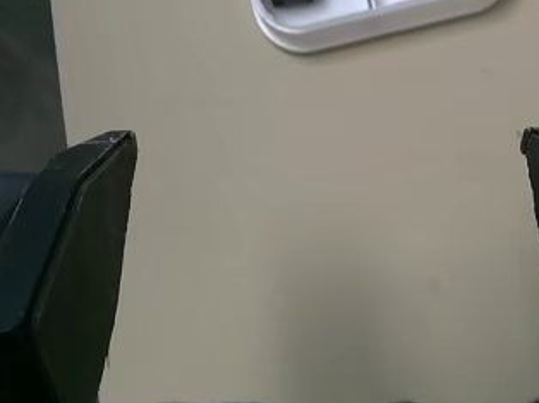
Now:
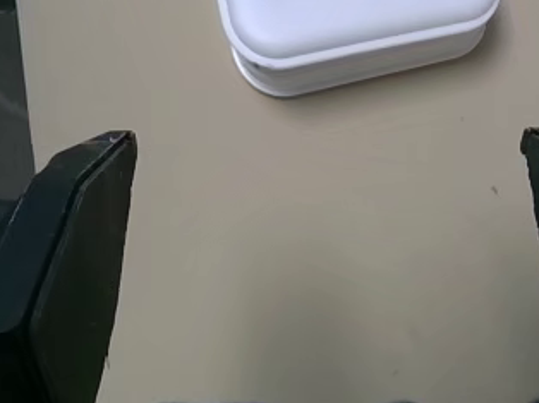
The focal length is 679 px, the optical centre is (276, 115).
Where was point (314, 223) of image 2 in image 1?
[342, 177]
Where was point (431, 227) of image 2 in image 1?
[459, 179]
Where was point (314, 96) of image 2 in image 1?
[341, 53]
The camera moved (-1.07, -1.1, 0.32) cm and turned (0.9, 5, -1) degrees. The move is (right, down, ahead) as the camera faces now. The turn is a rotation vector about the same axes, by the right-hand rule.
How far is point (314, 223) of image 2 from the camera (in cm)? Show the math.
Match in image 1: (342, 177)
Lens distortion: small
With the camera's turn undone = (342, 177) rotated by (-0.9, -5, 1) degrees = (281, 188)
Shift in y = 188 - 223 = -35 px
Pixels from centre = 188 - 115 = 73 px
Depth = (focal length * move down - pixels from centre * move ahead) / shift = (679 * (-1.1) - 73 * 0.32) / (-35) = (-746.9 - 23.36) / (-35) = -770.26 / (-35) = 22.0 cm
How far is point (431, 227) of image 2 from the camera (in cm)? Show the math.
Match in image 1: (459, 179)
Lens distortion: small
With the camera's turn undone = (459, 179) rotated by (-0.9, -5, 1) degrees = (396, 191)
Shift in y = 191 - 227 = -36 px
Pixels from centre = 191 - 115 = 76 px
Depth = (focal length * move down - pixels from centre * move ahead) / shift = (679 * (-1.1) - 76 * 0.32) / (-36) = (-746.9 - 24.32) / (-36) = -771.22 / (-36) = 21.4 cm
